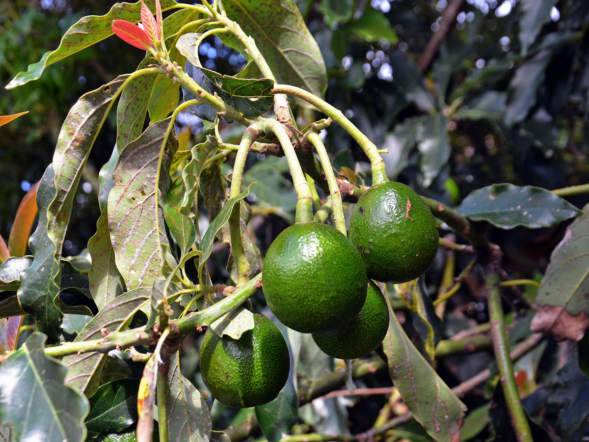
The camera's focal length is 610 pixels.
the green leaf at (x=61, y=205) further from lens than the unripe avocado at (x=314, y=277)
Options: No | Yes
Yes
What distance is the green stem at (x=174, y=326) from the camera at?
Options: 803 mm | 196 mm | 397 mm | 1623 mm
397 mm
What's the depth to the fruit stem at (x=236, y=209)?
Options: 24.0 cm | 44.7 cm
44.7 cm
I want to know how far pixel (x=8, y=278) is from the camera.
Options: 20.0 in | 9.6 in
20.0 in
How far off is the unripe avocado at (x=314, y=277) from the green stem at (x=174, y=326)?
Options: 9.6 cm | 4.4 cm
9.6 cm
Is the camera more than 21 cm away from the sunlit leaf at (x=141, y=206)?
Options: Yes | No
Yes
